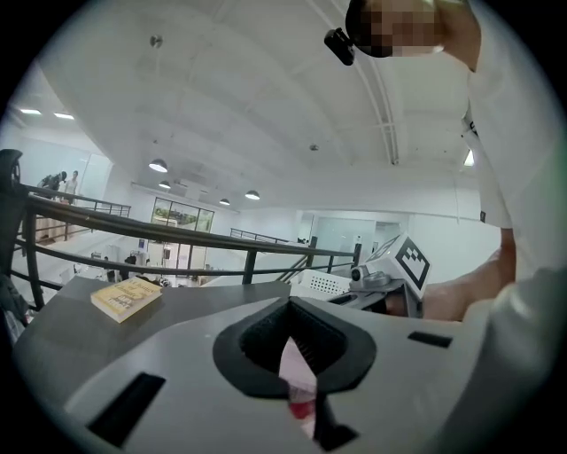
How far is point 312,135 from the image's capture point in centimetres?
288.3

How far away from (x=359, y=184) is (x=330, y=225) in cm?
240.3

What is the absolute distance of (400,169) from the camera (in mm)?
2481

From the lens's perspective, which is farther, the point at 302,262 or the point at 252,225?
the point at 252,225

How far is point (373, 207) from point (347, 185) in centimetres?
92.2

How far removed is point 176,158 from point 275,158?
3.881 meters

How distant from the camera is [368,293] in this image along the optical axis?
148mm

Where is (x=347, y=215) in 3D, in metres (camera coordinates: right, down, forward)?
(2.399, -0.501, 4.846)

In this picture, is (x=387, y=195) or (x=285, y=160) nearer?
(x=387, y=195)

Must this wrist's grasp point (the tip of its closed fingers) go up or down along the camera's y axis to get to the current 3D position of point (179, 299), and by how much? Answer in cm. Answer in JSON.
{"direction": "down", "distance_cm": 23.7}

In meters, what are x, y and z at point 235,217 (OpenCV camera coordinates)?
(-2.696, -0.613, 7.007)

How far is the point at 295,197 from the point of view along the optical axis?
14.993 feet

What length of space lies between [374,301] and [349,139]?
362.9 cm

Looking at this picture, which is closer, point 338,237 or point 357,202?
point 357,202

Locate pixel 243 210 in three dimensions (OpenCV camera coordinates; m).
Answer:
(-2.213, -0.976, 6.897)

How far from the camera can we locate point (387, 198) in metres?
2.660

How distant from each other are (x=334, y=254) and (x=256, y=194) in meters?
3.486

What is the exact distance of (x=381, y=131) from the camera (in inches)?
80.50

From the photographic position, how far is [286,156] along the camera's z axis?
3.917 metres

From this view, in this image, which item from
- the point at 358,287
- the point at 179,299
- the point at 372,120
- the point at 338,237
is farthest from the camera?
the point at 338,237

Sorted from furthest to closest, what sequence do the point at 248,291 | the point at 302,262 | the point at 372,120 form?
the point at 302,262 > the point at 372,120 > the point at 248,291

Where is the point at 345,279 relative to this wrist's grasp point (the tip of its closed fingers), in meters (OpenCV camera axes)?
(0.253, 0.164, 0.416)

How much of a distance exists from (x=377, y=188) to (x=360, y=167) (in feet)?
2.666

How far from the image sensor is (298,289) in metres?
0.366

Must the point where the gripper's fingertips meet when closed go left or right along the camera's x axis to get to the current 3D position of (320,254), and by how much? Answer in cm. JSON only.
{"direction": "right", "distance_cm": 43.4}

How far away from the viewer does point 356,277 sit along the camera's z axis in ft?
0.600

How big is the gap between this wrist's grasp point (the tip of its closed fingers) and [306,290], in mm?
276
